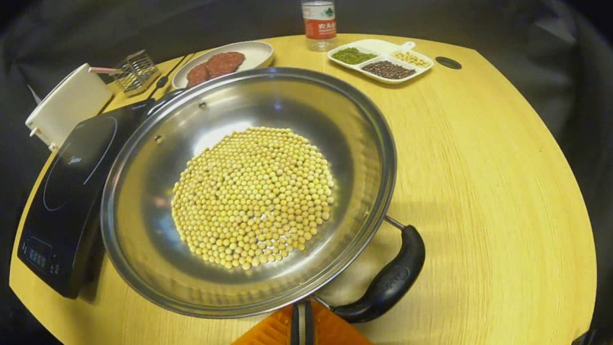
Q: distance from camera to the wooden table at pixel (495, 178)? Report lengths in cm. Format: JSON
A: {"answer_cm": 22.3}
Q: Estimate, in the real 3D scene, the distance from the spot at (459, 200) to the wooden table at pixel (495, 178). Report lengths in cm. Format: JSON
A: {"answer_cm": 7.0}
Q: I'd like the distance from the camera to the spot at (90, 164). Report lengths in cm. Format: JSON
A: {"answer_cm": 24.0}
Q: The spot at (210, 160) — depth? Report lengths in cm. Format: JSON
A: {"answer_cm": 24.4}
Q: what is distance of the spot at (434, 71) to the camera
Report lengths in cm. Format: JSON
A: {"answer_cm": 36.5}
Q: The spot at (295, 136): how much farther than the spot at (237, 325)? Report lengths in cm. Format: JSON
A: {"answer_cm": 8.9}
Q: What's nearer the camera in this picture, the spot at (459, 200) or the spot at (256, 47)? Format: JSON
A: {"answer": "spot at (459, 200)"}
